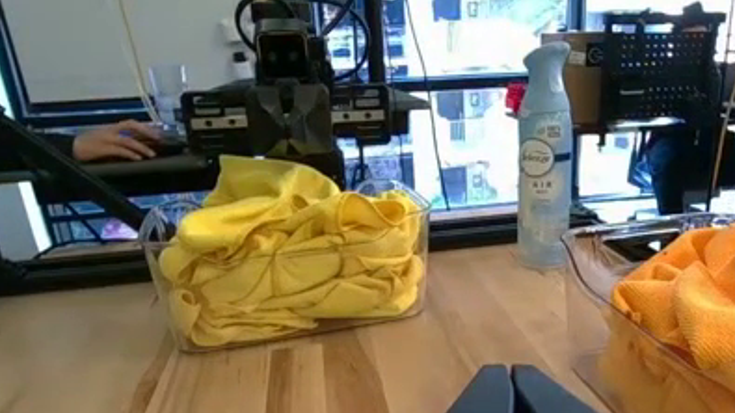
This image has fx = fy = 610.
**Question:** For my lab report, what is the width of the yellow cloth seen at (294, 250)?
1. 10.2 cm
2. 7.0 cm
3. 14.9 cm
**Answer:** 3

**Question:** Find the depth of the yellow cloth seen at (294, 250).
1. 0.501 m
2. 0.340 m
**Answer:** 1

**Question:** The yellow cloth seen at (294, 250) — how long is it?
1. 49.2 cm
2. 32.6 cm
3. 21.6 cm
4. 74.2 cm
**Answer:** 3

